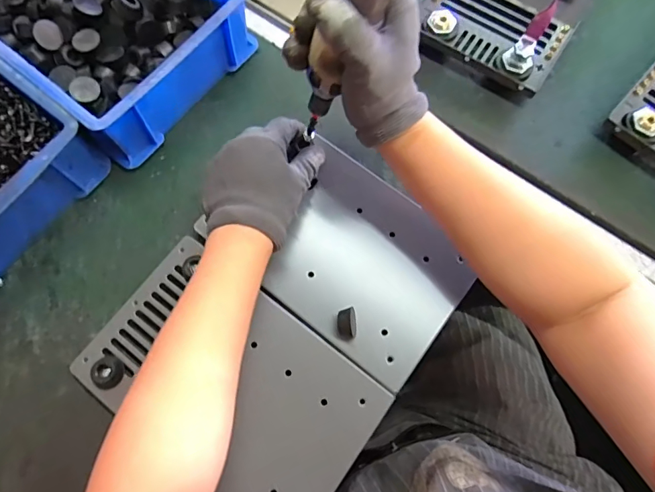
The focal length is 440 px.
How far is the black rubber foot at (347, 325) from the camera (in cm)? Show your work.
Edge pixels: (345, 308), (347, 341)
Actual size ≈ 2.8 cm
Apparent size = sqrt((347 - 345)^2 + (341 - 308)^2) = 33 px
Distance = focal length * actual size / apparent size = 440 * 2.8 / 33 = 37.3 cm
